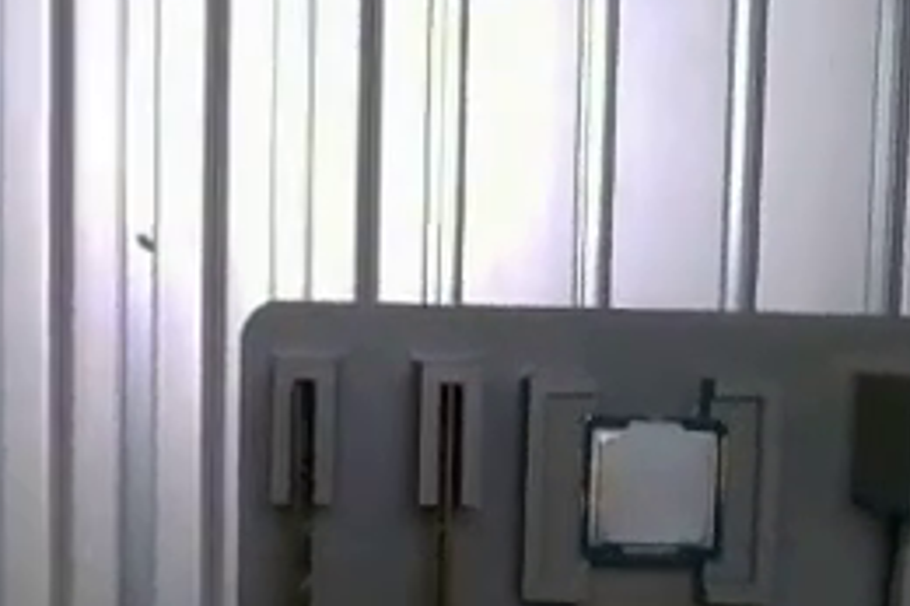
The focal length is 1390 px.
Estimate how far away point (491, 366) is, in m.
0.355
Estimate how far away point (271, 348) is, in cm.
35.4
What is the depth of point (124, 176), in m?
0.357
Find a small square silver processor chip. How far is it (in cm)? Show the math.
Location: (656, 467)
Edges: (654, 422), (654, 558)
Size in pixels = 558 - 422 = 136 px
Physical size ≈ 3.5 cm
Depth = focal length · physical size / size in pixels = 1390 · 3.5 / 136 = 35.8 cm
